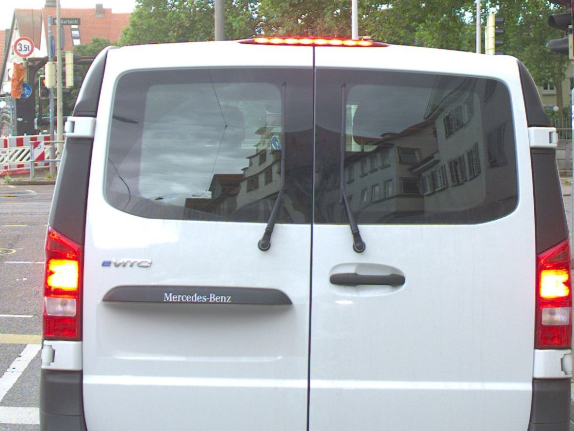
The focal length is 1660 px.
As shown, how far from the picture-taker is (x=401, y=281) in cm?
548

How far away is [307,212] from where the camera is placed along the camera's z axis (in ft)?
17.8

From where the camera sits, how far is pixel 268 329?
5.43 m

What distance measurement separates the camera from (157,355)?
5.43m

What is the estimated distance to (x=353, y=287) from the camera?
547cm

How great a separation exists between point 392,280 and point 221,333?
58 cm

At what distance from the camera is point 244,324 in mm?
5481

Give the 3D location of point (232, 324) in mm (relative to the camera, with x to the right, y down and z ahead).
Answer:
(-179, 354, 5470)

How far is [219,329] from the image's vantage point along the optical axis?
17.8 feet

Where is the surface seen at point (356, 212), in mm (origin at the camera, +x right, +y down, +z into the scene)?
(227, -9, 5415)

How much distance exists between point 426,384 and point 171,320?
865 millimetres

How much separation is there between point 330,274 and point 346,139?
1.45ft

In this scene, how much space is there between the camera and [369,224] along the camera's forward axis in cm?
547

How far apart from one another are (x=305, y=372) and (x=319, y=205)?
0.55m

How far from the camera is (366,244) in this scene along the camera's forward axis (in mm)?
5419

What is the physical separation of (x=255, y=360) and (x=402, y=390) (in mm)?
493

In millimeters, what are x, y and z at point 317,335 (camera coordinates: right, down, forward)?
(99, 392, 5479)
